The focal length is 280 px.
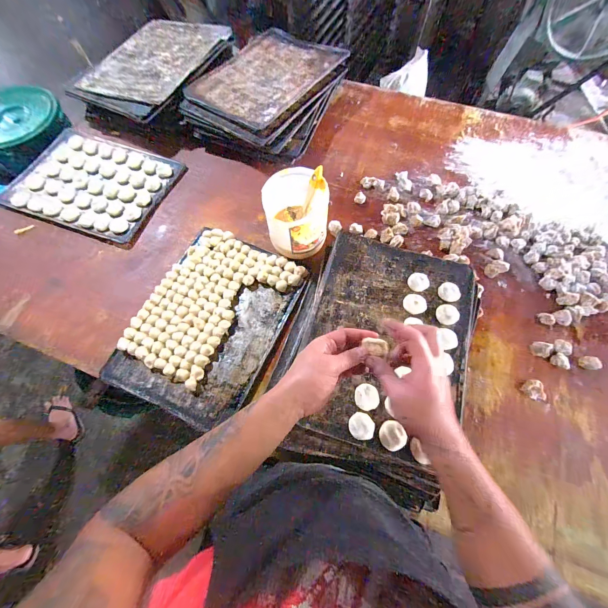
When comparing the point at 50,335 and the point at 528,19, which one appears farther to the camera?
the point at 528,19

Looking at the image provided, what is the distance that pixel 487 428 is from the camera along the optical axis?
1.909 ft

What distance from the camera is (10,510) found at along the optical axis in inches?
13.08

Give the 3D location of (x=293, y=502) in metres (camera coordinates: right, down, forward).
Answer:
(-0.013, 0.241, 0.342)

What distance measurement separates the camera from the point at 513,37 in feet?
4.73

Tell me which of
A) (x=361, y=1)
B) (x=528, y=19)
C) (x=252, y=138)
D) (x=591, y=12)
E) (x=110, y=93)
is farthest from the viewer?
(x=361, y=1)

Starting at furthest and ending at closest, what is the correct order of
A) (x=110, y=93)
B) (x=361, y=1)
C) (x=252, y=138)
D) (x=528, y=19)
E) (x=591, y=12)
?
(x=361, y=1)
(x=528, y=19)
(x=591, y=12)
(x=110, y=93)
(x=252, y=138)

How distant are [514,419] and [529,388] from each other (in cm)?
7.6

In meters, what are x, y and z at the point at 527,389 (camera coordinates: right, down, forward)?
(0.472, 0.180, 0.594)

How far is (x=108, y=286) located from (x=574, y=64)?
2206 mm

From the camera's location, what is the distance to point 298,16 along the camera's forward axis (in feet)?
6.00

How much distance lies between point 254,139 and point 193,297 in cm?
47.6

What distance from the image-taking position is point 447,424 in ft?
1.16

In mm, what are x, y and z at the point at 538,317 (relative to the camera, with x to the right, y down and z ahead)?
(542, 32, 650)

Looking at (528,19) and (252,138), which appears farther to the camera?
(528,19)

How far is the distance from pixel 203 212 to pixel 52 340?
19.06 inches

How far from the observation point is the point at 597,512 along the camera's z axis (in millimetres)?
530

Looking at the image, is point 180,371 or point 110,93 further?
point 110,93

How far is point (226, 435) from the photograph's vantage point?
344mm

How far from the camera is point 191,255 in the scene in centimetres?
72.6

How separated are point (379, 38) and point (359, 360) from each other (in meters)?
2.35

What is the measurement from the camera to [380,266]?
66.0 cm

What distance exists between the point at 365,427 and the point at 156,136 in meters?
1.00
